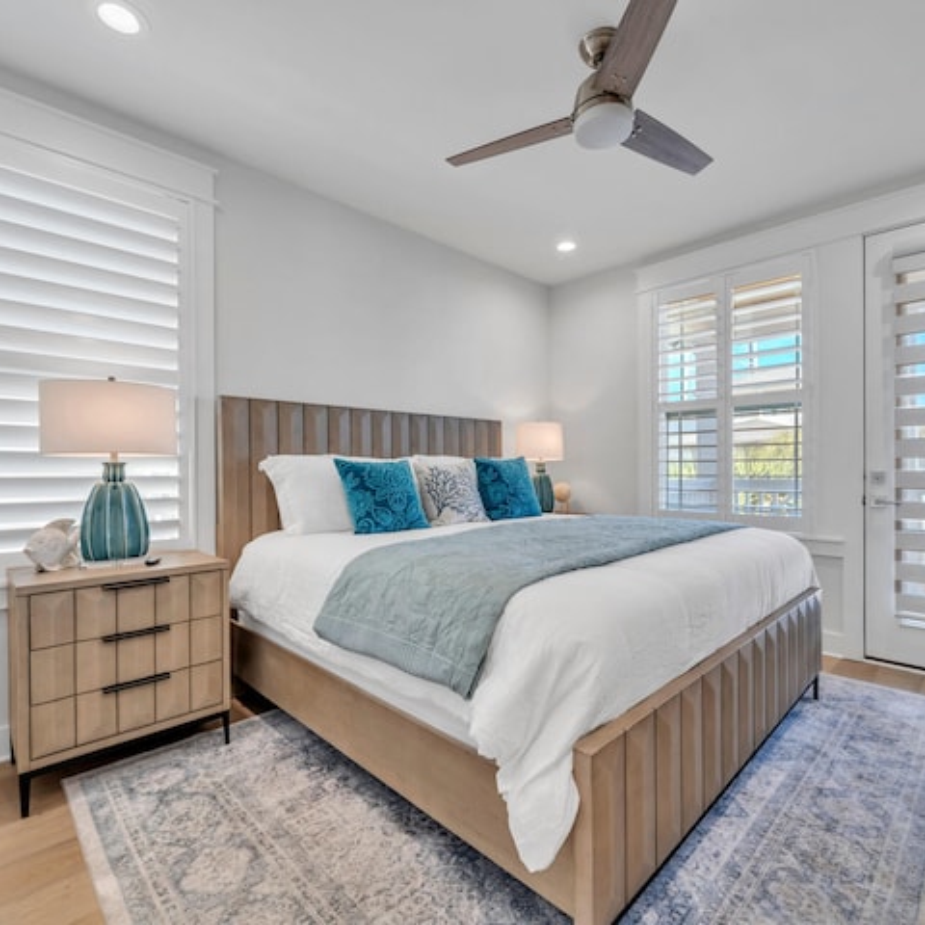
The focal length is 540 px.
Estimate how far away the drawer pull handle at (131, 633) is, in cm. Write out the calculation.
Opposite edges: (100, 640), (170, 627)
Real size ≈ 26.5 cm
Apparent size = √((170 − 100)² + (640 − 627)²) = 71 px
Distance = focal length × real size / apparent size = 540 × 26.5 / 71 = 201.5 cm
